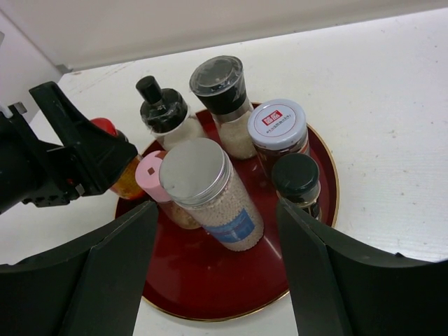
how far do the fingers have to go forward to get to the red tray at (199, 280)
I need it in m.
0.029 metres
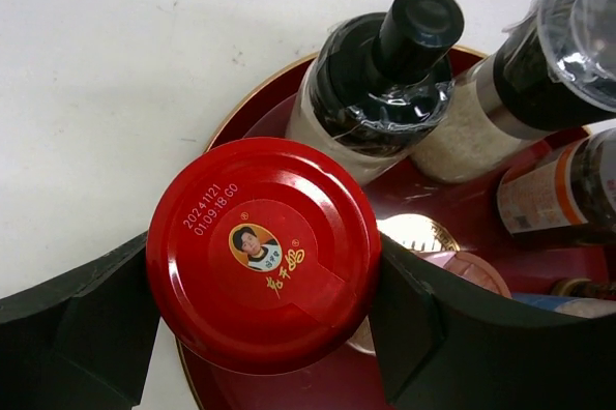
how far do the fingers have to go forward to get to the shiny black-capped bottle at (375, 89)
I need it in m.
0.046 metres
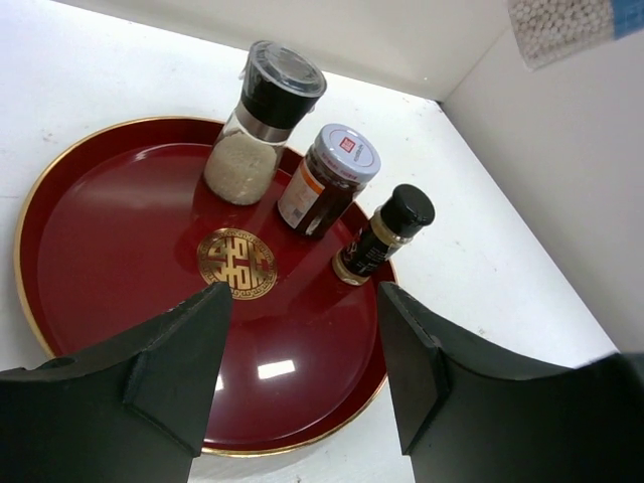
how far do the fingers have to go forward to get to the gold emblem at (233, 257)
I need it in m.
0.122 metres
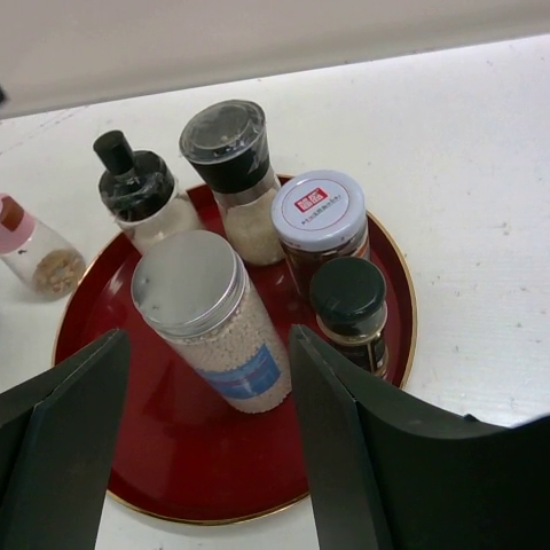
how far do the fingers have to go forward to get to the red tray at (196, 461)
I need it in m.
0.028 metres
